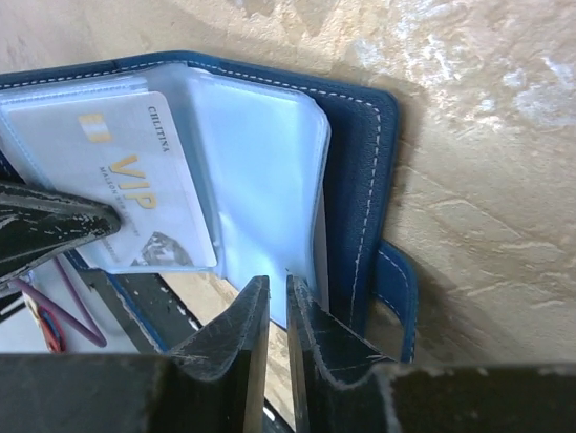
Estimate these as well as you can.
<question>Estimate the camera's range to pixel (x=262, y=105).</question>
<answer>The range from the camera to pixel (x=262, y=105) is 4.7 inches.</answer>
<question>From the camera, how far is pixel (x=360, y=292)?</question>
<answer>Along the camera's viewing axis, pixel (x=360, y=292) is 5.0 inches out.</answer>
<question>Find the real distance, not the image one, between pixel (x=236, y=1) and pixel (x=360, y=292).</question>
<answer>Measured in 3D, the distance from pixel (x=236, y=1) to pixel (x=360, y=292) is 3.9 inches.</answer>
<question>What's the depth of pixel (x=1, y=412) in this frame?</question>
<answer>Pixel (x=1, y=412) is at a depth of 1.2 inches.</answer>
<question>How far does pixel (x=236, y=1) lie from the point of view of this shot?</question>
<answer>In camera coordinates, pixel (x=236, y=1) has a depth of 5.2 inches.</answer>
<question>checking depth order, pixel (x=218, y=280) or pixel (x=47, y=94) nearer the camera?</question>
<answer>Between pixel (x=218, y=280) and pixel (x=47, y=94), the one that comes first in depth is pixel (x=47, y=94).</answer>
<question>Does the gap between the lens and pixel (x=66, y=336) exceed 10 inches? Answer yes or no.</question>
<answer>yes</answer>
